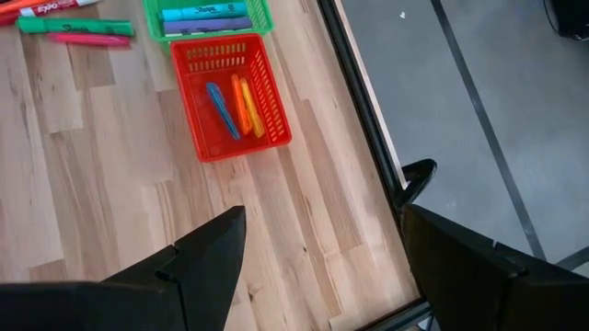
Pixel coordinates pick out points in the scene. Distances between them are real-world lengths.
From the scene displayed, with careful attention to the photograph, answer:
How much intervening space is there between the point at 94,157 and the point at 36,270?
131mm

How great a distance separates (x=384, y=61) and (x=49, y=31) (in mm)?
1477

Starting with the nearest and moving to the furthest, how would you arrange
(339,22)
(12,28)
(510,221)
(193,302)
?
1. (193,302)
2. (12,28)
3. (339,22)
4. (510,221)

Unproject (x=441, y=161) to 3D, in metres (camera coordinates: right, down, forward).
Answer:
(0.730, -0.021, 1.530)

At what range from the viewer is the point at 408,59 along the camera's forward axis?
5.310 feet

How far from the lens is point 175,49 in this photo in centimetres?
35.1

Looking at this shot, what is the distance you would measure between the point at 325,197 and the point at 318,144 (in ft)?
0.25

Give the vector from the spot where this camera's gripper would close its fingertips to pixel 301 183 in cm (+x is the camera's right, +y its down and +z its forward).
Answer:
(-0.8, 0.6, 30.6)

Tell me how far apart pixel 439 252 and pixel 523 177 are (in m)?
2.00

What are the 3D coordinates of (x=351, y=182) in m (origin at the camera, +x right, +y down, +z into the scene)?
(0.075, 0.025, 0.436)

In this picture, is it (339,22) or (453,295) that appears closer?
(453,295)

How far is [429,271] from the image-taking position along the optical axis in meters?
0.09

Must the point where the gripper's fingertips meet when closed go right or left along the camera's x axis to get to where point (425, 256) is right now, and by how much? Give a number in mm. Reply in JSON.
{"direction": "right", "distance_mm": 27}

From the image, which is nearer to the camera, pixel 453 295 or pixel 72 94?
pixel 453 295

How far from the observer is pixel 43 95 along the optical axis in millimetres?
349

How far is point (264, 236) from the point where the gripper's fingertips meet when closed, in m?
0.29

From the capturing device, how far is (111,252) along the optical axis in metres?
0.33

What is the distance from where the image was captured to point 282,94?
436mm

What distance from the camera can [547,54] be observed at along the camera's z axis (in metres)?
1.96

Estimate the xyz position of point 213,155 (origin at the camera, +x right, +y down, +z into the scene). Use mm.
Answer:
(-111, -12, 386)

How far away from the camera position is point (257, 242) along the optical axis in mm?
381

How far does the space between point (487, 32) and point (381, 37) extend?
79.0cm

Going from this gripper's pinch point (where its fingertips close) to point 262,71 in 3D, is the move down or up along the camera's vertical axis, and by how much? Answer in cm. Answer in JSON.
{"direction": "up", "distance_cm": 14.2}

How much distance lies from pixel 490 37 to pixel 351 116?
1.93 m

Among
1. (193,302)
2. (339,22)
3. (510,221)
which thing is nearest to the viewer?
(193,302)

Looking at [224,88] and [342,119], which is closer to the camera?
[224,88]

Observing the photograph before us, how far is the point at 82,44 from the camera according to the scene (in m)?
0.37
